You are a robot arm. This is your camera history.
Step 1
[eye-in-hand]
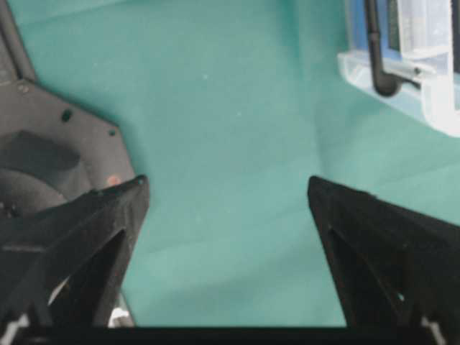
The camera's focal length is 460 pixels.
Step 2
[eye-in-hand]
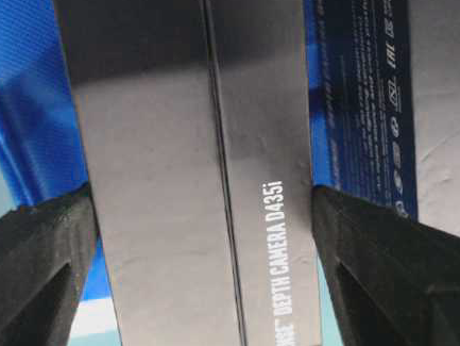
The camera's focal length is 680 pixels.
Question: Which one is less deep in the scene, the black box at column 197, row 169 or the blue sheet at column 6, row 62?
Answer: the black box

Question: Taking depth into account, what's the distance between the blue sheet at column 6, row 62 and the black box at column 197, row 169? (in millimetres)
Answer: 84 mm

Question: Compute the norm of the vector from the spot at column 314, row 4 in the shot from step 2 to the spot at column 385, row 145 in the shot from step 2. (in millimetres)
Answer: 66 mm

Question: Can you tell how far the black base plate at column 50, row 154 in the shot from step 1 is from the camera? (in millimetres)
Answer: 409 mm

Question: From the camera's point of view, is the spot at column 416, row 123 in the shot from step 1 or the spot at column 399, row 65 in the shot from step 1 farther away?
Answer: the spot at column 416, row 123 in the shot from step 1

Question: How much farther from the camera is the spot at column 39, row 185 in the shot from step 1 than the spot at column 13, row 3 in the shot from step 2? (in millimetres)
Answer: 174 mm

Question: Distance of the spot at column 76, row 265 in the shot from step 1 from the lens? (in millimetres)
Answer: 109 mm

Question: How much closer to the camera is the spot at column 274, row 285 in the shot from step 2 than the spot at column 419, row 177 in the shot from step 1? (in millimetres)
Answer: 323 mm

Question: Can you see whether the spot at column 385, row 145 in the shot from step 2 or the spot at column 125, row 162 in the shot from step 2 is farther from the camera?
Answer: the spot at column 385, row 145 in the shot from step 2

